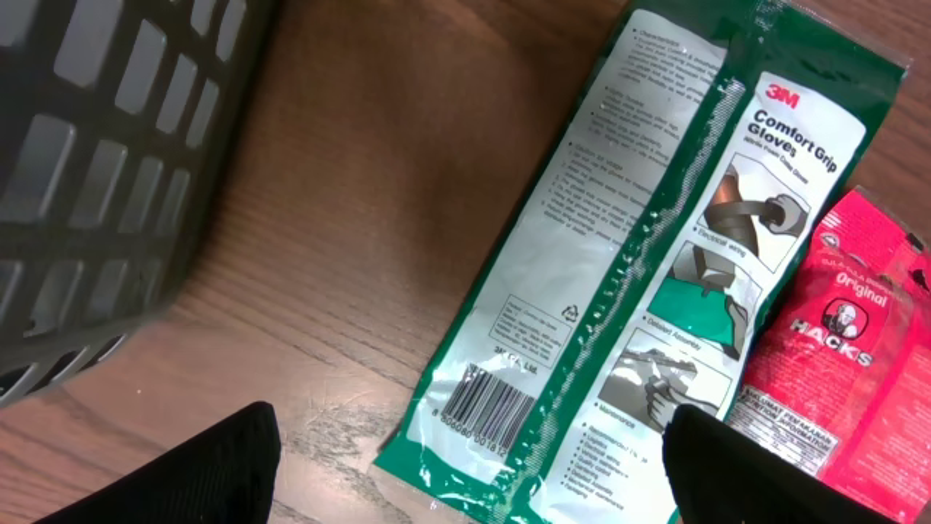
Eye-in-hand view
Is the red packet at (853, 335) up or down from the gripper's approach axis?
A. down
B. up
A
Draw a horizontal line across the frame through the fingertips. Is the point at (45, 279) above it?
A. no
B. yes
B
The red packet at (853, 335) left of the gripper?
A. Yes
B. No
B
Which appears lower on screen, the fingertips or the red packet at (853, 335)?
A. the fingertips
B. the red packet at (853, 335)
A
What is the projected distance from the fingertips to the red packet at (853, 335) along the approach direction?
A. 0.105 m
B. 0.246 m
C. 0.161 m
A
